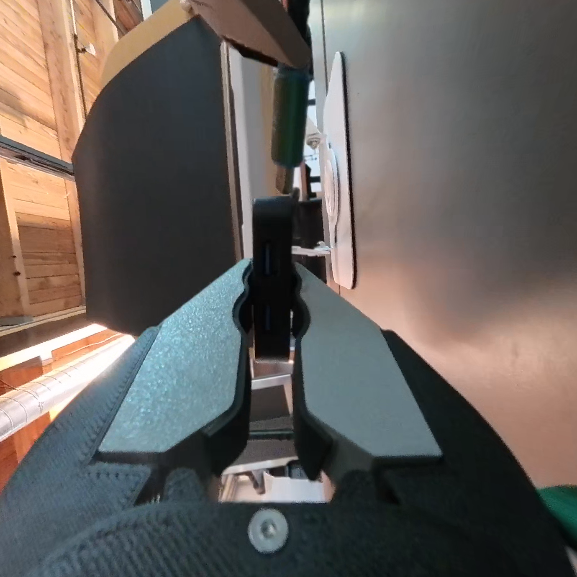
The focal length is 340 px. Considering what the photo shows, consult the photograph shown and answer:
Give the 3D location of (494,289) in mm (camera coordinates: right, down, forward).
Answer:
(61, 1, 103)

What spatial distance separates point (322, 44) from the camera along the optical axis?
0.45 meters

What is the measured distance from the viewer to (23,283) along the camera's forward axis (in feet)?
9.32

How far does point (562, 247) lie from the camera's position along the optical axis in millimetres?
77

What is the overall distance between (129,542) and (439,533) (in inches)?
1.79

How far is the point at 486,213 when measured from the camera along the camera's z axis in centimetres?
10.5

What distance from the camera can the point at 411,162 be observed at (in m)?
0.16

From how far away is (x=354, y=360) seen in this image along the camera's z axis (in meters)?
0.08

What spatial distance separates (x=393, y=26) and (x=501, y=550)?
0.21 metres

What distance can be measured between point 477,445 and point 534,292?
4.3 cm

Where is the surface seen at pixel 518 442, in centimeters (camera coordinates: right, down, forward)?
(6.4, 4.3, 9.6)

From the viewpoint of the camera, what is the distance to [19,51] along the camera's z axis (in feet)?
11.23

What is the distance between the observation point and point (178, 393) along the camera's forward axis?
0.242 ft

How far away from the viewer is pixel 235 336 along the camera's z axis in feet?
0.30

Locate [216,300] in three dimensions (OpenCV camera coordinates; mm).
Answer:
(-23, 4, 105)

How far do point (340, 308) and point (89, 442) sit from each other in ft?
0.23

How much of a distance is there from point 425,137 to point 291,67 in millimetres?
71

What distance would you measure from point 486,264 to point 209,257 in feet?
0.80
